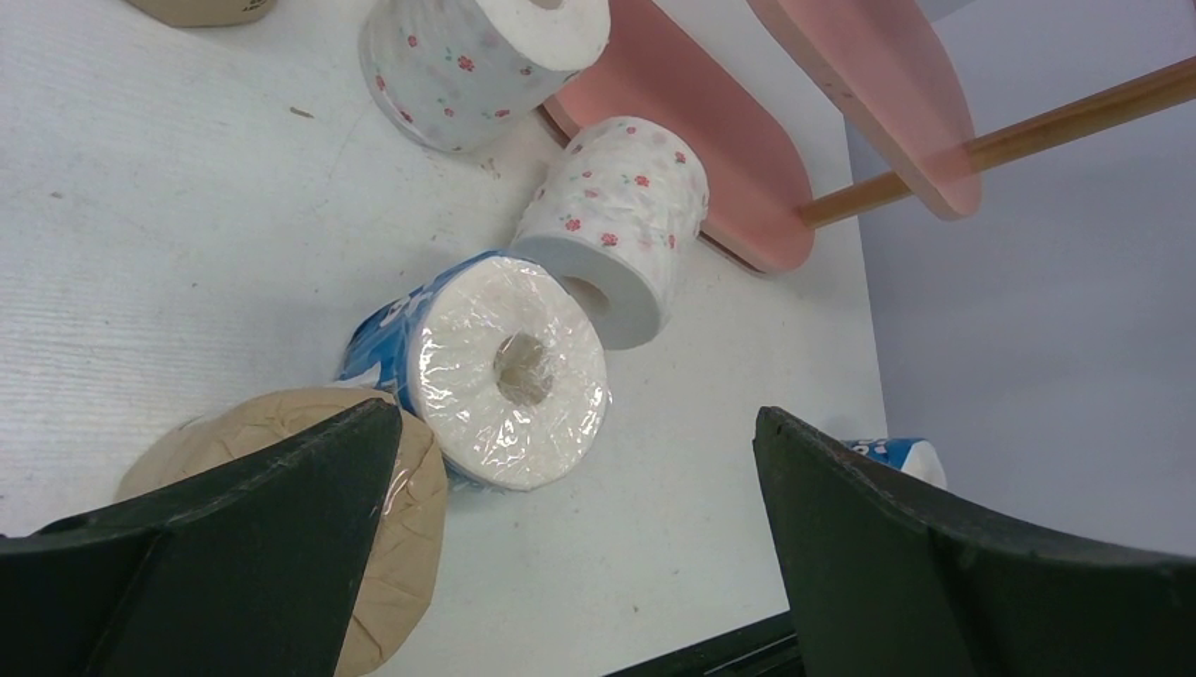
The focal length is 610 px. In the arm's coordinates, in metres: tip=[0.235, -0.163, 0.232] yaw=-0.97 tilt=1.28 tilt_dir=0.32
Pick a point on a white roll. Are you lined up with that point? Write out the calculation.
White roll: at (467, 59)
Where the gripper would land if lowered vertically: (288, 466)
Error right in the picture: about 0.033 m
Error up in the picture: about 0.210 m
Picture right, in the arm's axes = (cos(yaw), sin(yaw)) = (cos(-0.97), sin(-0.97)) = (0.565, -0.825)
Picture up, in the arm's axes = (-sin(yaw), cos(yaw)) = (0.825, 0.565)
Move = error right * picture right + error up * picture up = 0.033 * (0.565, -0.825) + 0.210 * (0.825, 0.565) = (0.192, 0.091) m
Target = tip + move = (0.235, -0.163) + (0.192, 0.091) = (0.427, -0.072) m
Length of the move = sqrt(0.192^2 + 0.091^2) = 0.212 m
Lined up (within 0.02 m)? 0.212 >= 0.02, so no
